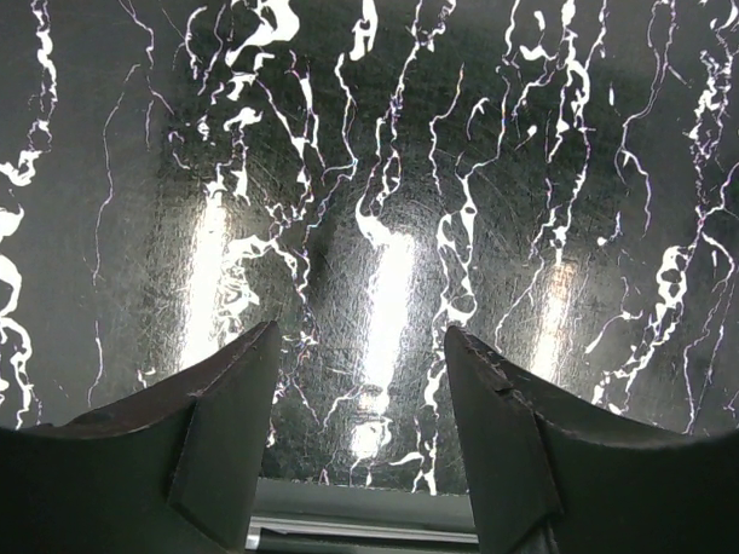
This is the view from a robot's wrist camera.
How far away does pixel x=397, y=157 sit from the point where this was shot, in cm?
Roughly 29.6 centimetres.

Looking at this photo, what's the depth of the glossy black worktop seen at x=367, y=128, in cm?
Around 29.1 centimetres.

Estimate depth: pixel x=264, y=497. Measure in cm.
31.5 centimetres, roughly.

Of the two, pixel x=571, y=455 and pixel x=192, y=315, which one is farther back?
Pixel x=192, y=315 is deeper.

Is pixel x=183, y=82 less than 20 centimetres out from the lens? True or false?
false

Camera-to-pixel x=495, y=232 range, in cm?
Maybe 31.2 centimetres.

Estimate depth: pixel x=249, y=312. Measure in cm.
The depth is 29.7 centimetres.

